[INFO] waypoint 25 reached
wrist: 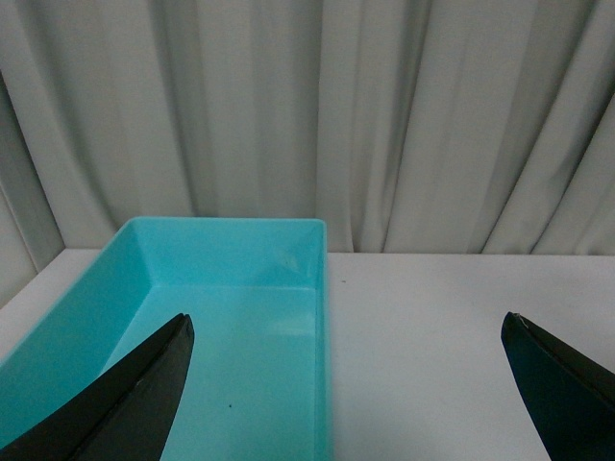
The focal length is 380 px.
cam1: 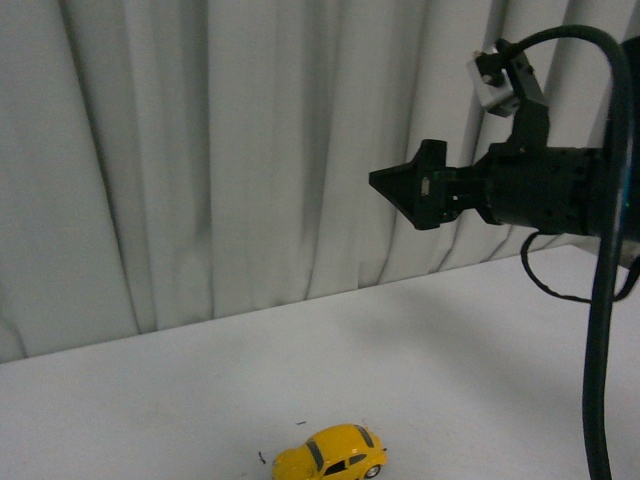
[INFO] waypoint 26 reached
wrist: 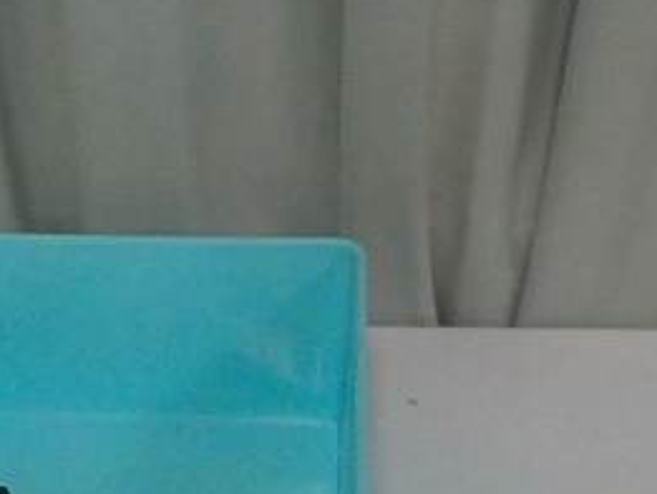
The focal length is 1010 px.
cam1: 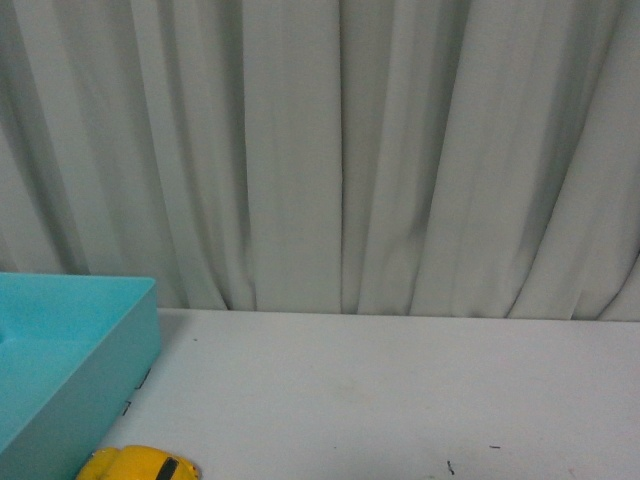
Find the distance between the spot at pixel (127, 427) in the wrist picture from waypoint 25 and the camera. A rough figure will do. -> Close to 71 mm.
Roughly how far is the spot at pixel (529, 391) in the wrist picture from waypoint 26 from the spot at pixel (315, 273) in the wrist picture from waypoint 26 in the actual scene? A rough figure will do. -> 154 mm or so.
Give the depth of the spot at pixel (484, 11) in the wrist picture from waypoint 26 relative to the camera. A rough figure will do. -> Roughly 475 mm from the viewpoint.
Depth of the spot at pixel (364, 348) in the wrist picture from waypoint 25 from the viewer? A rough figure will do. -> 427 mm.
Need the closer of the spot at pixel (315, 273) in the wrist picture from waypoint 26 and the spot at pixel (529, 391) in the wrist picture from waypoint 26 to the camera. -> The nearer one is the spot at pixel (315, 273) in the wrist picture from waypoint 26.
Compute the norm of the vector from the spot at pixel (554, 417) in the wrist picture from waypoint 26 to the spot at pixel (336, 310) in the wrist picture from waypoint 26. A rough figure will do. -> Around 138 mm, point to point.
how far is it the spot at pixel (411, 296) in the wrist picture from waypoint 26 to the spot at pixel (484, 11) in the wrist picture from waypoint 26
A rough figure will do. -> Straight line: 170 mm.
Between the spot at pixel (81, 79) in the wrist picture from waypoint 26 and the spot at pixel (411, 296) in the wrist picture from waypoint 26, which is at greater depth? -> I think the spot at pixel (411, 296) in the wrist picture from waypoint 26.
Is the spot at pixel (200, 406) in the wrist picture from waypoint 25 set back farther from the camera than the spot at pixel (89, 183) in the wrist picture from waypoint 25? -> no
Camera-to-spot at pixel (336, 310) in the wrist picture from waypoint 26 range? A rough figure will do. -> Approximately 469 mm.
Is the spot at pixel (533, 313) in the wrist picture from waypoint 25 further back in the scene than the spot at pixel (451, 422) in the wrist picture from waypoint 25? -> yes
